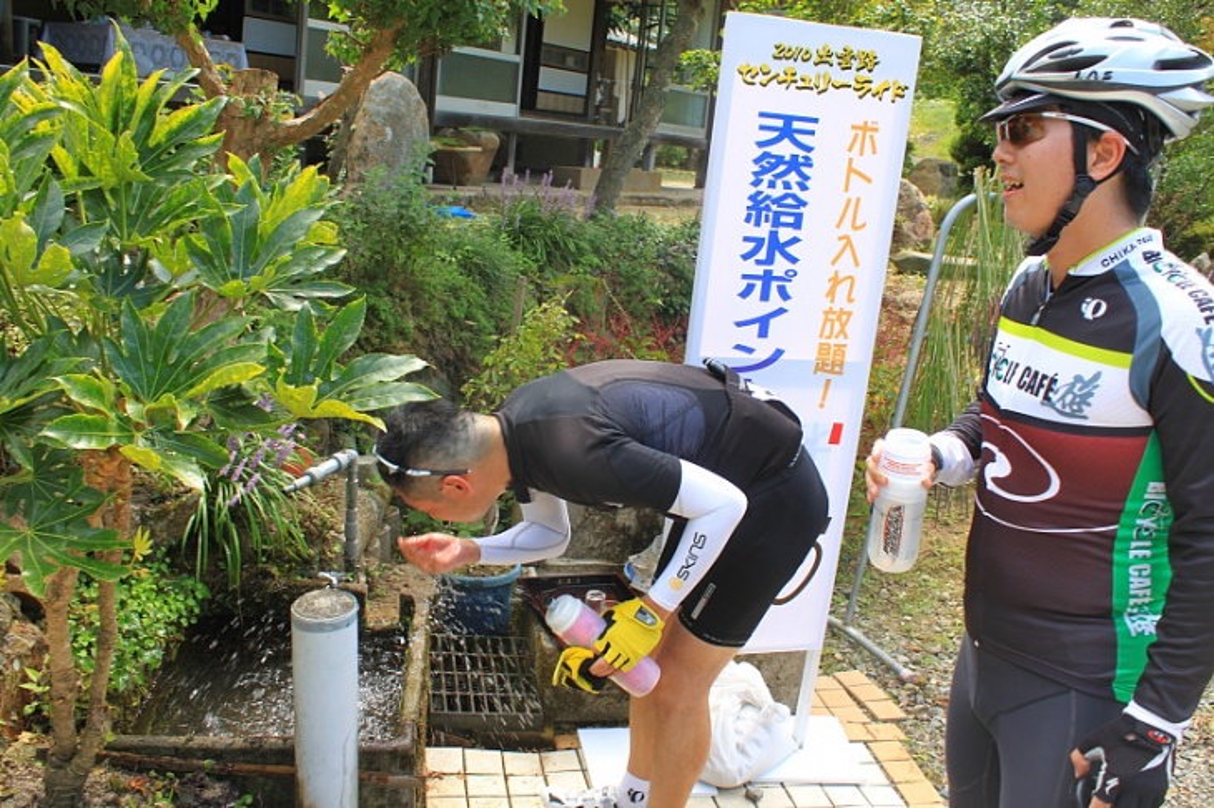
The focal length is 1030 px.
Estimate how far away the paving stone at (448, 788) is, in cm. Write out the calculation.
Opposite edges: (426, 787), (465, 786)
Actual size ≈ 13.9 cm
Size in pixels = √((465 - 426)² + (787 - 786)²) = 39 px
Distance = focal length × actual size / size in pixels = 1030 × 13.9 / 39 = 367.1 cm
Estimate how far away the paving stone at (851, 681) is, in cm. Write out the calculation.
Opposite edges: (834, 673), (872, 683)
Actual size ≈ 18.5 cm
Size in pixels = √((872 - 834)² + (683 - 673)²) = 39 px
Distance = focal length × actual size / size in pixels = 1030 × 18.5 / 39 = 488.6 cm
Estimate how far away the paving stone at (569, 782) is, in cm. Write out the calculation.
Opposite edges: (547, 781), (586, 780)
Actual size ≈ 14.5 cm
Size in pixels = √((586 - 547)² + (781 - 780)²) = 39 px
Distance = focal length × actual size / size in pixels = 1030 × 14.5 / 39 = 382.9 cm
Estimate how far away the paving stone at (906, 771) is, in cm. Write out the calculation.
Opposite edges: (880, 763), (927, 781)
Actual size ≈ 19.8 cm
Size in pixels = √((927 - 880)² + (781 - 763)²) = 50 px
Distance = focal length × actual size / size in pixels = 1030 × 19.8 / 50 = 407.9 cm
